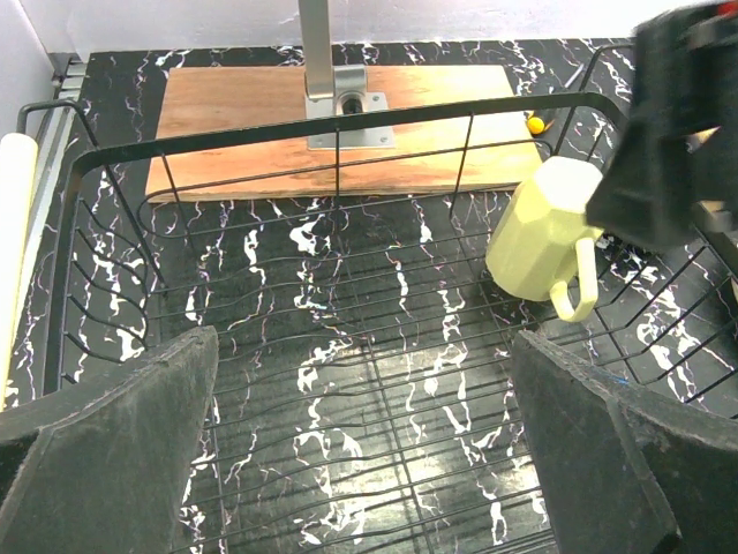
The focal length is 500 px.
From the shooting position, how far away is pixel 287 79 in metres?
0.632

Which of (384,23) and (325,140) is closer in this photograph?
(325,140)

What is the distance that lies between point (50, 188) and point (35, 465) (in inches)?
22.08

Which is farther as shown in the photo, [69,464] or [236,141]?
[236,141]

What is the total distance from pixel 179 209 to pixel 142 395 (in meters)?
0.457

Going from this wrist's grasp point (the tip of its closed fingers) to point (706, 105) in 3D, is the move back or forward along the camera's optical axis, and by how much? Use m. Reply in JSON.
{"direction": "forward", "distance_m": 0.061}

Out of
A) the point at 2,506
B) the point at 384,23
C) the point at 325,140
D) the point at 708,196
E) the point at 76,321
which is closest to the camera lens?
the point at 2,506

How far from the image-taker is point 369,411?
41.2 cm

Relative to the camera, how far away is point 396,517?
367 millimetres

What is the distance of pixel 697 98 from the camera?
0.209 metres

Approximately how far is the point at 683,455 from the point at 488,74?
2.231 feet

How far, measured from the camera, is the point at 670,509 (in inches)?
2.81

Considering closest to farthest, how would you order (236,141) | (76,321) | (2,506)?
(2,506), (236,141), (76,321)

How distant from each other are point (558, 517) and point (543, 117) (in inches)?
22.94

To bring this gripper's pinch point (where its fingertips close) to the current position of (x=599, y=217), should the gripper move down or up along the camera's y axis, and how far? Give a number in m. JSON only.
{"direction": "up", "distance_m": 0.053}

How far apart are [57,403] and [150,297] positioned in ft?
1.311

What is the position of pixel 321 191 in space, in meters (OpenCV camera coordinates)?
(-0.051, -0.092, 0.538)

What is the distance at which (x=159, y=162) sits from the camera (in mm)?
541

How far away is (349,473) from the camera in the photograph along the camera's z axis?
0.383 metres

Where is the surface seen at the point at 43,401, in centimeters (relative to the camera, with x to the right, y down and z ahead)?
(-6.1, 2.3, 9.2)

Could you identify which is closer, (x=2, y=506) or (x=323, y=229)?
(x=2, y=506)

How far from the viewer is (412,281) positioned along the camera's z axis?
1.601 feet

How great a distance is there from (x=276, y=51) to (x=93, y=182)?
310mm

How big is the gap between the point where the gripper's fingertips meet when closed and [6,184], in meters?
0.237

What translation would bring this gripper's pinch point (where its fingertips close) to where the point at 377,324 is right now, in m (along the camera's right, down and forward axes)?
(0.010, 0.025, 0.309)

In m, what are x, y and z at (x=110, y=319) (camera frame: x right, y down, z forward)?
(-0.232, 0.038, 0.445)

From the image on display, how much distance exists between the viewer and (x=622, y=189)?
259 millimetres
